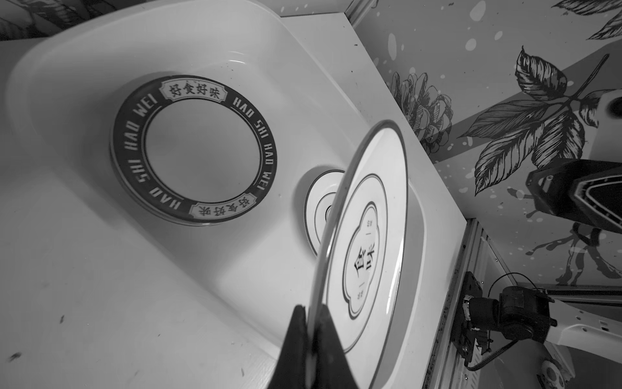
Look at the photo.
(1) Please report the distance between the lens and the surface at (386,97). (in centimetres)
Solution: 62.5
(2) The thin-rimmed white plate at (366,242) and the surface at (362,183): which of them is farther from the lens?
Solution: thin-rimmed white plate at (366,242)
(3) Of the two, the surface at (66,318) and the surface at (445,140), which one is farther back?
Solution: surface at (445,140)
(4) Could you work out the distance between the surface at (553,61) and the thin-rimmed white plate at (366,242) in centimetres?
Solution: 63.2
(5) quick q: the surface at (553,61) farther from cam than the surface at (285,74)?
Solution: yes
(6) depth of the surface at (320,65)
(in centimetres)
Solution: 35.3
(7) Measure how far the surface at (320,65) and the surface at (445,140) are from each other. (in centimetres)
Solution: 51.8
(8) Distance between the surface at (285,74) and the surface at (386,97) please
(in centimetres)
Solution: 36.1
